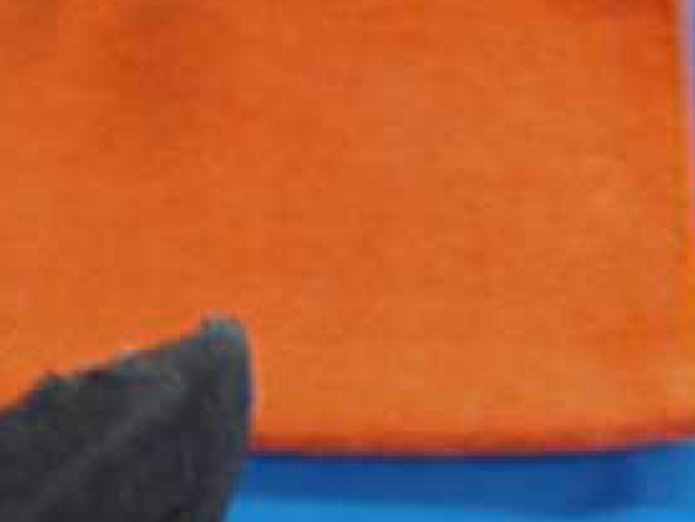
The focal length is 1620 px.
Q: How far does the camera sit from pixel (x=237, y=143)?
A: That's 35.7 centimeters.
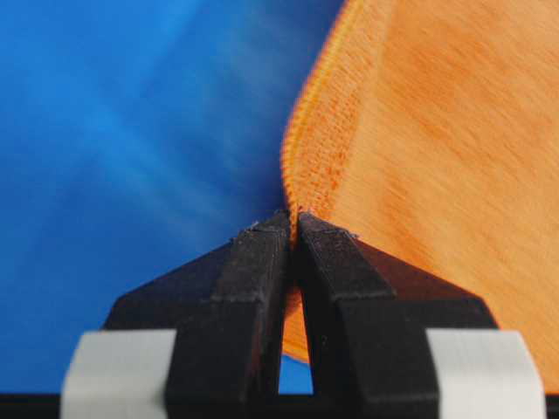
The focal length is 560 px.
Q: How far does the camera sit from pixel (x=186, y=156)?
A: That's 20.2 centimeters.
